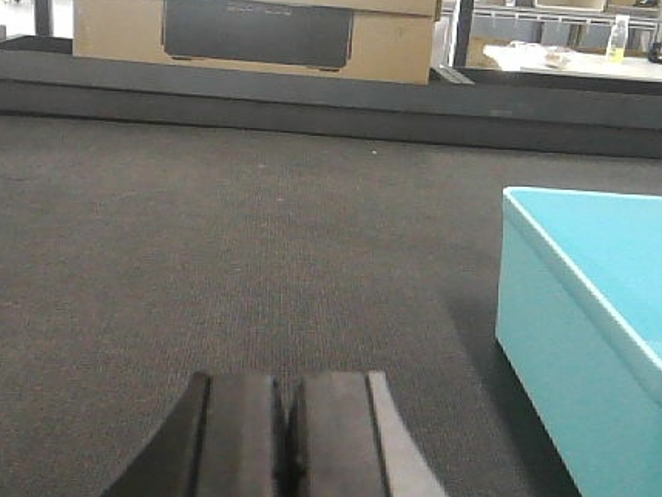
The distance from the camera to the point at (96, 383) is 0.396 meters.
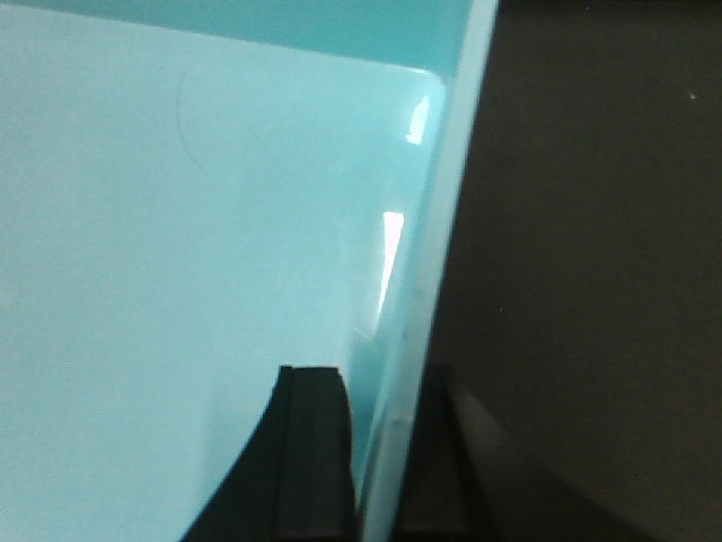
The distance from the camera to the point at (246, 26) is 0.195 meters.
